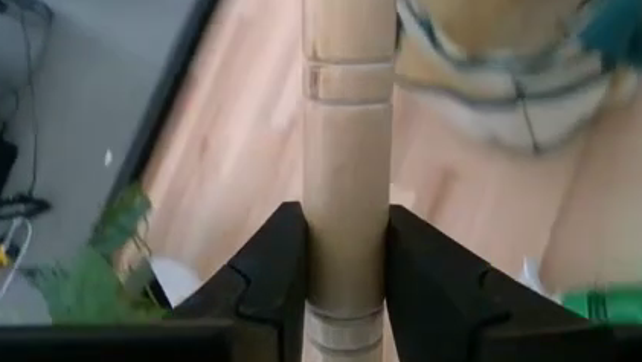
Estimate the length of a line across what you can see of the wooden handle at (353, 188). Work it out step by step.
True size ≈ 1.6 cm
Opposite edges: (304, 188), (388, 189)
Apparent size = √((388 - 304)² + (189 - 188)²) = 84 px
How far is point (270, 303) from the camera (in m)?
0.065
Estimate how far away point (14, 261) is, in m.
2.079
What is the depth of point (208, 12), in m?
0.549
